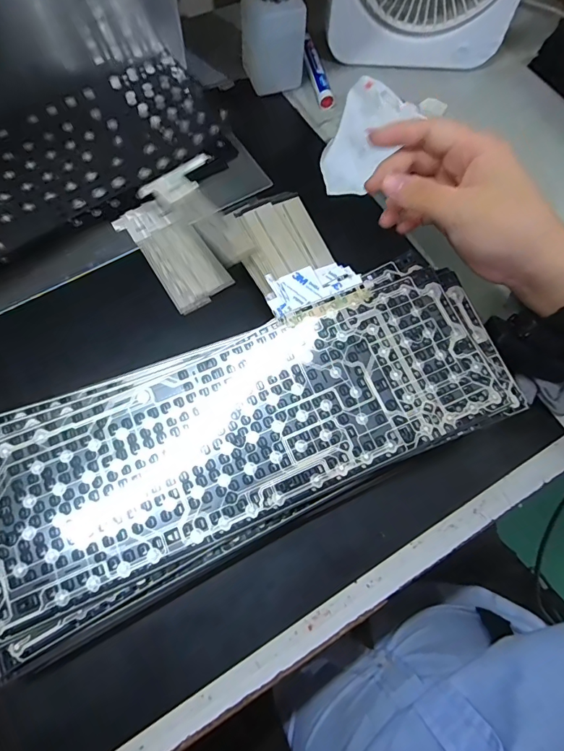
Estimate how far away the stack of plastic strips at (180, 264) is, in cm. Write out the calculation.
Edges: (137, 208), (210, 301)
Real size: about 10.5 cm
Size in the image = sqrt((210 - 137)^2 + (301 - 208)^2) = 118 px
Focal length: about 420 px
Depth = focal length * real size / size in the image = 420 * 10.5 / 118 = 37.4 cm
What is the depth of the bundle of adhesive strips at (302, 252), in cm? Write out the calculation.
Edges: (262, 204), (323, 303)
Real size: about 9.5 cm
Size in the image = sqrt((323 - 262)^2 + (303 - 204)^2) = 116 px
Depth = focal length * real size / size in the image = 420 * 9.5 / 116 = 34.4 cm
